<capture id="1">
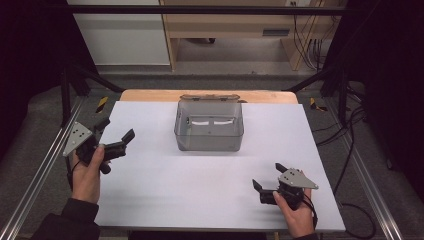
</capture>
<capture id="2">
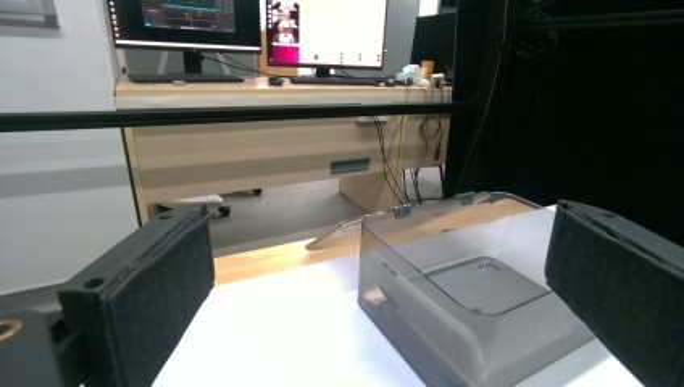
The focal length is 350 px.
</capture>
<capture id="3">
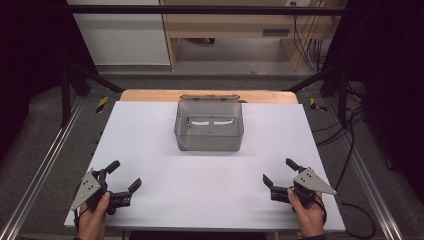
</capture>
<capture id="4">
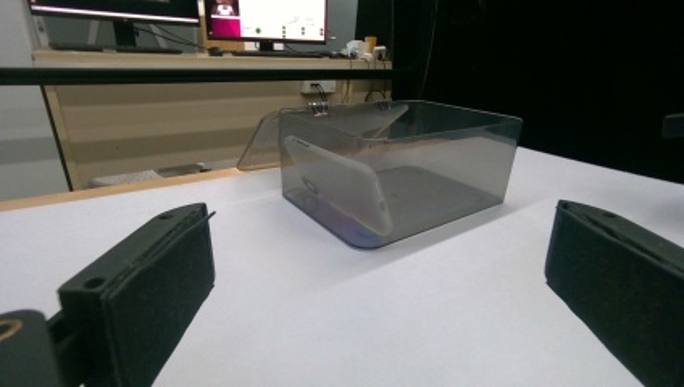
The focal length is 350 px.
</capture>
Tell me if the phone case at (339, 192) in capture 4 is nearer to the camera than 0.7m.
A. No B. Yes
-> B
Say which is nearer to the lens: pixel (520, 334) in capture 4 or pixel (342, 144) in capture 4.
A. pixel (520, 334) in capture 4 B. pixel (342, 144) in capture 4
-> A
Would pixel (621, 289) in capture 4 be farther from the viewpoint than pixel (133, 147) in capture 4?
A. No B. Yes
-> A
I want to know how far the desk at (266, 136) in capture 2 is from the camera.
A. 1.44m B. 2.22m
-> A
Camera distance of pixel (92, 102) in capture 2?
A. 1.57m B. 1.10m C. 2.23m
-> B
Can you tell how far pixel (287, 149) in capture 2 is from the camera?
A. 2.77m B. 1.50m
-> B
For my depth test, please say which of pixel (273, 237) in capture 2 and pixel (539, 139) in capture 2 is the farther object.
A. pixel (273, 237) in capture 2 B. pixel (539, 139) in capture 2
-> A
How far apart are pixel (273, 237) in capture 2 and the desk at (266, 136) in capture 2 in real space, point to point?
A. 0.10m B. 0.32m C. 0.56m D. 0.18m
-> C
